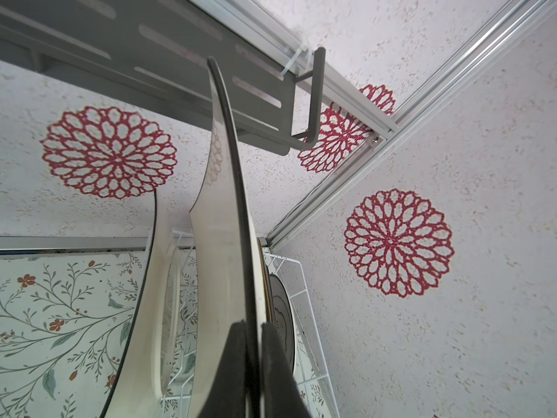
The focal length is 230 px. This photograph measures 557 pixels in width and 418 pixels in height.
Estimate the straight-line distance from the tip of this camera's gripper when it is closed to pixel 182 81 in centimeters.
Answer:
19.8

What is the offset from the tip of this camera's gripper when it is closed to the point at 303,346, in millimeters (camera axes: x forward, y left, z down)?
(473, -67, 254)

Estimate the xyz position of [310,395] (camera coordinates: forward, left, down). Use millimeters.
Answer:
(506, -62, 365)

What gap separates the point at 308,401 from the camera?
495mm

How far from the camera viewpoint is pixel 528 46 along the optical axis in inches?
15.97

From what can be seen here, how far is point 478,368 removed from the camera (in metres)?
0.424

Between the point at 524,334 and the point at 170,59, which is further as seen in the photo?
the point at 524,334

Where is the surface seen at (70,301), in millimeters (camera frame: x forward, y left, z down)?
(327, 316, 132)

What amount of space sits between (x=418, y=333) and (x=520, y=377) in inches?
5.13

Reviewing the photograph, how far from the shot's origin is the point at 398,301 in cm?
51.1

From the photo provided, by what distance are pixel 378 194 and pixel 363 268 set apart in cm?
16.1

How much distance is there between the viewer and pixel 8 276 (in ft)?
0.969

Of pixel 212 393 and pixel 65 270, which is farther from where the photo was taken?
pixel 65 270

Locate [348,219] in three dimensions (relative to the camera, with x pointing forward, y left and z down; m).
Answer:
(0.595, -0.168, 0.024)

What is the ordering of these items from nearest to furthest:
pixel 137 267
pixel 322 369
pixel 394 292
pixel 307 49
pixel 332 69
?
pixel 307 49, pixel 332 69, pixel 137 267, pixel 394 292, pixel 322 369

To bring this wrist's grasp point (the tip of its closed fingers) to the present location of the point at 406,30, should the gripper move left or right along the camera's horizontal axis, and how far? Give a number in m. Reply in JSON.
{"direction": "right", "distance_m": 0.195}

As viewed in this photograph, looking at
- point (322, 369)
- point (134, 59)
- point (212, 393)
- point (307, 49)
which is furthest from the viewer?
point (322, 369)

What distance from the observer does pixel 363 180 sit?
22.65 inches

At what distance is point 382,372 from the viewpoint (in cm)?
52.2

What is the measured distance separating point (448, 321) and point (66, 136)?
65.8 centimetres

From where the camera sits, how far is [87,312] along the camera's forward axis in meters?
0.333

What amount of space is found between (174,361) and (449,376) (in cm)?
47.5

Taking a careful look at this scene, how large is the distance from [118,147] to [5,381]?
295 mm

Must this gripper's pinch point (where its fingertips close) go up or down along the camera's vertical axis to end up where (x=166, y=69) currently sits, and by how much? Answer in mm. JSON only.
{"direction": "up", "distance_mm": 158}

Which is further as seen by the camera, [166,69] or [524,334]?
[524,334]

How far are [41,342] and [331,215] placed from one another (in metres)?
0.588

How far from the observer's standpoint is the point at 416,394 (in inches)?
18.89
